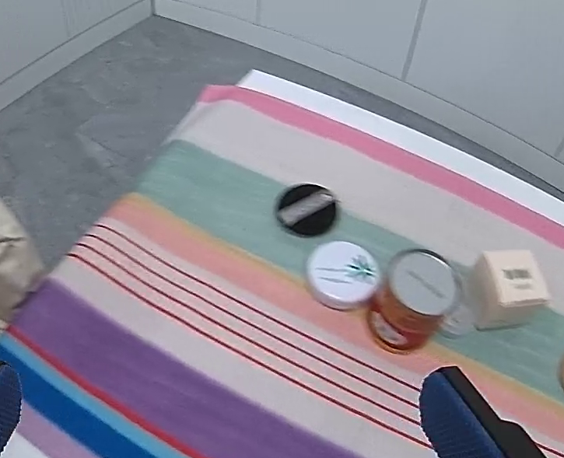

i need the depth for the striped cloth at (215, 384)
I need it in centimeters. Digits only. 32.1
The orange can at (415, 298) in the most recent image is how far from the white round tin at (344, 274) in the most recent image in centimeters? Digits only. 7.2
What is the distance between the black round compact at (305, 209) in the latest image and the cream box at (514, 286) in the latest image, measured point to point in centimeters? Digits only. 18.8
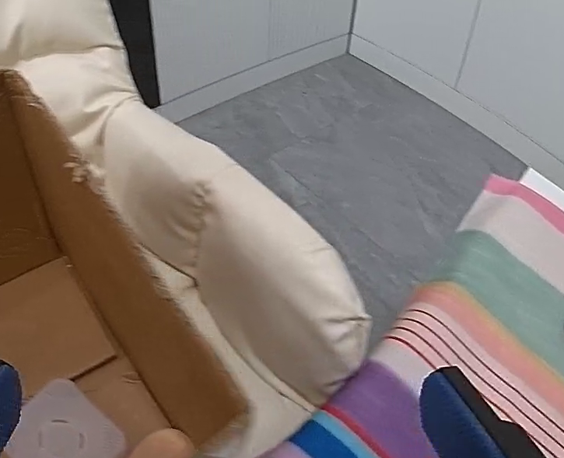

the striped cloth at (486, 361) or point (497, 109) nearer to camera striped cloth at (486, 361)
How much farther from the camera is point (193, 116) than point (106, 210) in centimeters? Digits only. 109.4
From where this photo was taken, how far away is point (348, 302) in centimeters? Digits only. 33.2
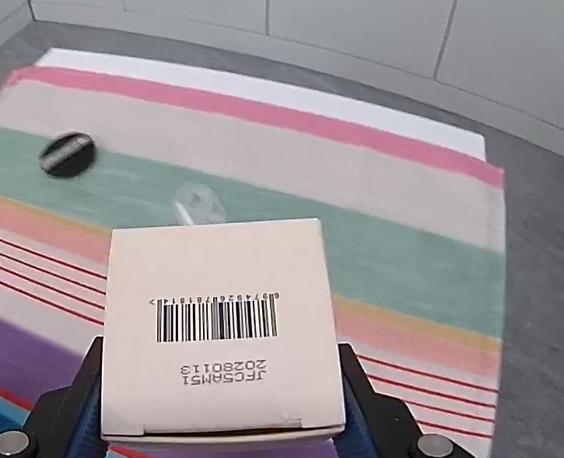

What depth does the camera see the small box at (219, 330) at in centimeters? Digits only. 9.9
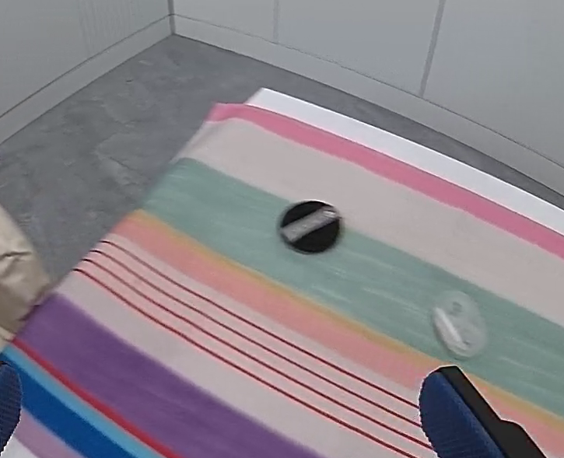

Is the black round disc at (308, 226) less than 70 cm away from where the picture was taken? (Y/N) Y
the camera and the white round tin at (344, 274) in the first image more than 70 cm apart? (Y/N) N
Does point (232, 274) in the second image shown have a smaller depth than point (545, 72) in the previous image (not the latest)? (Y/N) Y
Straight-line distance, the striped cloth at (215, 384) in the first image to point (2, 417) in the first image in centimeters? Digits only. 24.3
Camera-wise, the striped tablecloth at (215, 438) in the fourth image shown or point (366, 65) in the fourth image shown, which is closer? striped tablecloth at (215, 438) in the fourth image shown
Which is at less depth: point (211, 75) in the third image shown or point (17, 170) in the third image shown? point (17, 170) in the third image shown
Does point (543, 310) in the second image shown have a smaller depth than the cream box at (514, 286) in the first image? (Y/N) N
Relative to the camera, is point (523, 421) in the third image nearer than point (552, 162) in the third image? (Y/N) Y
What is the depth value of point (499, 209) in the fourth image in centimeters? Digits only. 46.1
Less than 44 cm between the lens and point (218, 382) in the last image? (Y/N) Y
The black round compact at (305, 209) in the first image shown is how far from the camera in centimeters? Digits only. 41.1
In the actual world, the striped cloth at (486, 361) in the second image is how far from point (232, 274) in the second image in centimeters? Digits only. 22.6
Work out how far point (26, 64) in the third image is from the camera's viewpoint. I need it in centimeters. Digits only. 128.2
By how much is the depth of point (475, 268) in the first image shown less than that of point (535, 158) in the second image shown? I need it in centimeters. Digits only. 87.5
